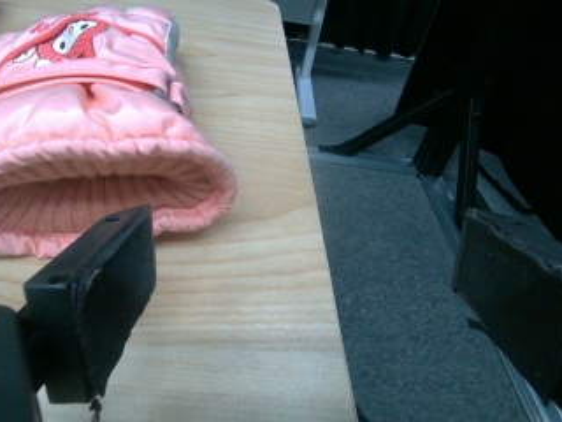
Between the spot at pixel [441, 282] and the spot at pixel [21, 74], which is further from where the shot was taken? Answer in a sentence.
Depth comparison of the spot at pixel [21, 74] and the spot at pixel [441, 282]: the farther is the spot at pixel [441, 282].
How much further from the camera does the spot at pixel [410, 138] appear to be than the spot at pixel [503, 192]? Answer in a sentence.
The offset in depth of the spot at pixel [410, 138] relative to the spot at pixel [503, 192] is 290mm.
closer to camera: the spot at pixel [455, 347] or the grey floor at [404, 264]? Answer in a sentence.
In the comparison between the spot at pixel [455, 347] and the grey floor at [404, 264], the closer to the camera is the spot at pixel [455, 347].
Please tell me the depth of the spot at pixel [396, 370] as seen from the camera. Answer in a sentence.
The depth of the spot at pixel [396, 370] is 789mm.
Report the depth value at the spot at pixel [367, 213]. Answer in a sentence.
The spot at pixel [367, 213] has a depth from the camera of 1129mm.
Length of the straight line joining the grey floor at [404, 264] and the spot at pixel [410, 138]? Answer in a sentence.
The spot at pixel [410, 138] lies at a distance from the grey floor at [404, 264] of about 660mm.
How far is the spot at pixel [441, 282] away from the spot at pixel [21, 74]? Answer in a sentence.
The distance from the spot at pixel [441, 282] to the spot at pixel [21, 74] is 1016mm.
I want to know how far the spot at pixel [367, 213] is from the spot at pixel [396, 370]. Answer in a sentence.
The 3D distance between the spot at pixel [367, 213] and the spot at pixel [396, 370] comes to 466mm.
